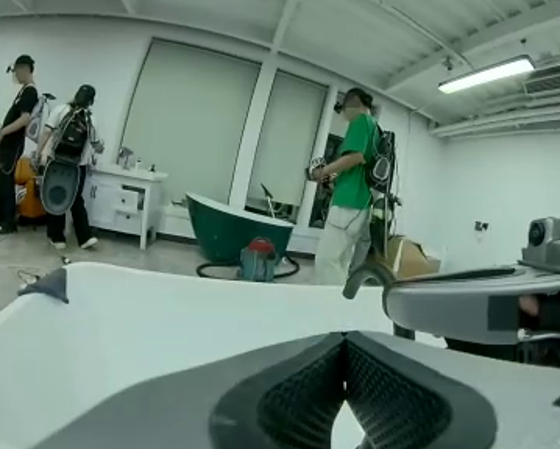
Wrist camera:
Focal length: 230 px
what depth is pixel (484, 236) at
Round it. 9 feet
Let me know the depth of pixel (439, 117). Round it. 10 feet
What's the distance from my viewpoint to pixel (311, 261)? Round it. 11 feet
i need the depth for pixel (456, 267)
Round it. 10 feet
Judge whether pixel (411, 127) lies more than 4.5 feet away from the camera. yes
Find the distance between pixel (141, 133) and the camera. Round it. 10 feet
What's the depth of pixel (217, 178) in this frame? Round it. 11 feet
